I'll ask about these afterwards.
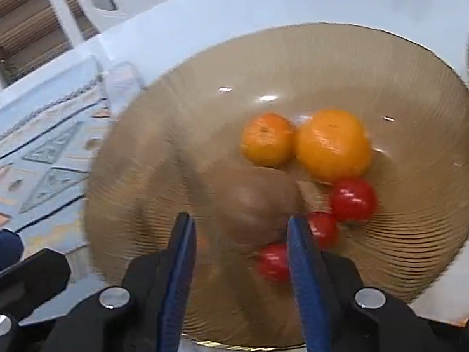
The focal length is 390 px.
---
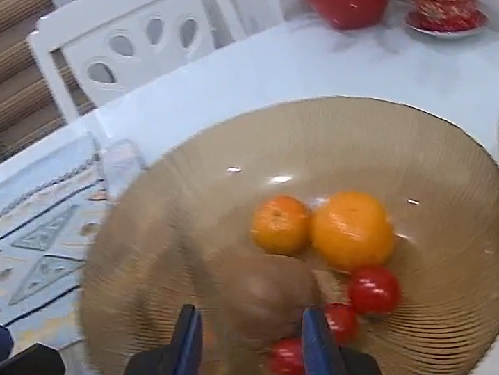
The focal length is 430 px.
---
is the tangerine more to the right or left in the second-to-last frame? right
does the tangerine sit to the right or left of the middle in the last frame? right
